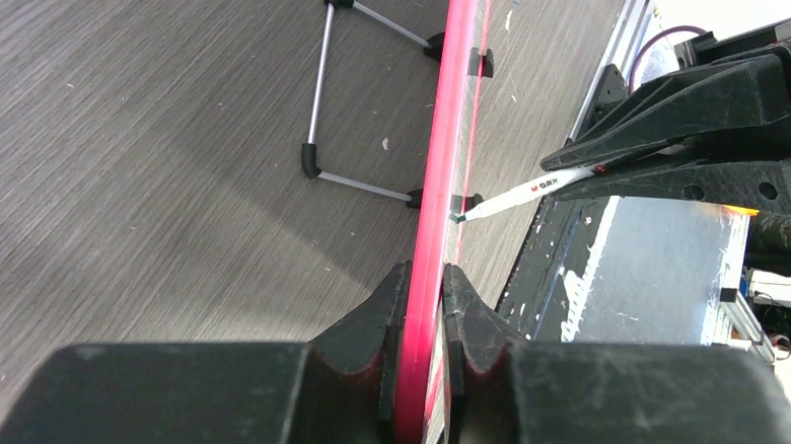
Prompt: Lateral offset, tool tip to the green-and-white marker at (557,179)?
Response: Right 7.2 cm

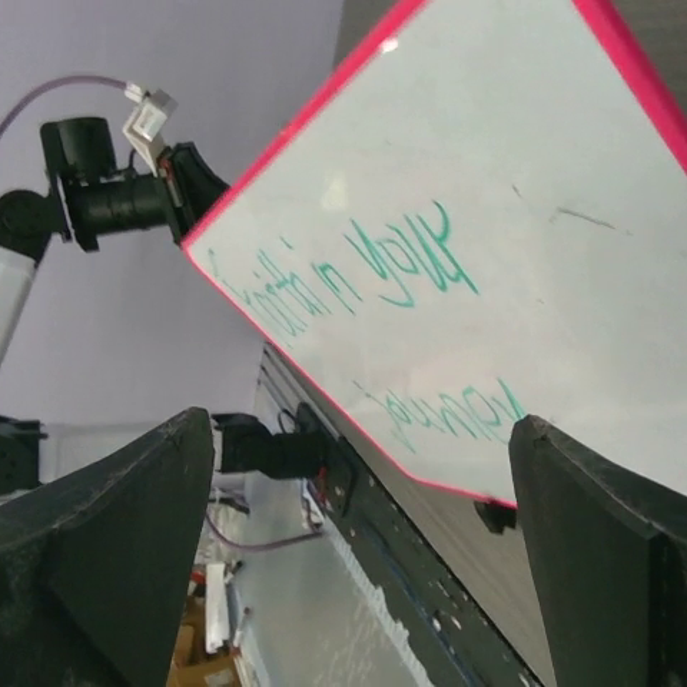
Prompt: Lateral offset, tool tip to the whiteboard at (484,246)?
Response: Right 4.7 cm

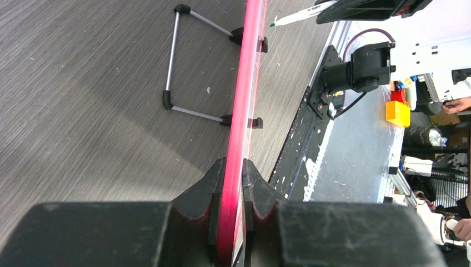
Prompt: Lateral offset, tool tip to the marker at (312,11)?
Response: Right 9.2 cm

